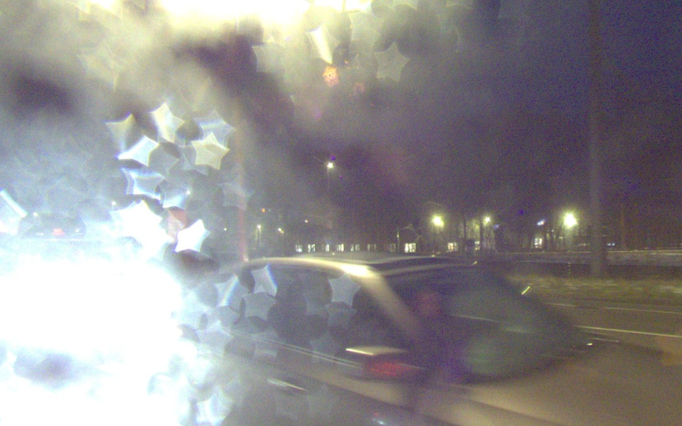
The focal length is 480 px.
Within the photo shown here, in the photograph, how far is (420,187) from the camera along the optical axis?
2332 inches

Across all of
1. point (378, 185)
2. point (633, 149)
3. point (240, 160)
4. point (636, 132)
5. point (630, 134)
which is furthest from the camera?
point (378, 185)

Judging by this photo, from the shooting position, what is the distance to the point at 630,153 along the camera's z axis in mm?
46343

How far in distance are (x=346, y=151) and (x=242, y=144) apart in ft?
182

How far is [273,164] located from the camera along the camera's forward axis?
7106cm

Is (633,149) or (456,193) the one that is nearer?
(633,149)

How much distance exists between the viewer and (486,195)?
53677 mm

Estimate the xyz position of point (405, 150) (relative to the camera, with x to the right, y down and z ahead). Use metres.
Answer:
(8.66, -8.05, 64.38)

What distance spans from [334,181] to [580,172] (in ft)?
105

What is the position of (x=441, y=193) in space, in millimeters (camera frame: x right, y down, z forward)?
(14063, -2554, 66336)

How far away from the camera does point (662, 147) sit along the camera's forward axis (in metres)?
42.2

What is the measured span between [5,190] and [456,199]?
158 feet

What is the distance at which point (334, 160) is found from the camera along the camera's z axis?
214 feet

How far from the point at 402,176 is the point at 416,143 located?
556 centimetres

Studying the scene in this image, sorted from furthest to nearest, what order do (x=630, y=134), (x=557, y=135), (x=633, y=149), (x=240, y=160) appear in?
(x=557, y=135), (x=630, y=134), (x=633, y=149), (x=240, y=160)

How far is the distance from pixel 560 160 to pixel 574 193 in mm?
6271

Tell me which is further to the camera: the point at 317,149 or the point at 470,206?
the point at 317,149

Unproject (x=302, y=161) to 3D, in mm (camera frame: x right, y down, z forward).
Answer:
(-5398, -7133, 69846)

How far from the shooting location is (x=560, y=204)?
47097mm

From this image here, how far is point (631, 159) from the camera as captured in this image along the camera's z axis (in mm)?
46400

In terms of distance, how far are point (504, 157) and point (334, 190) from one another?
2542 cm

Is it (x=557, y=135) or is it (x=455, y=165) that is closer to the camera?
(x=557, y=135)

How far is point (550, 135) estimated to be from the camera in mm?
51246
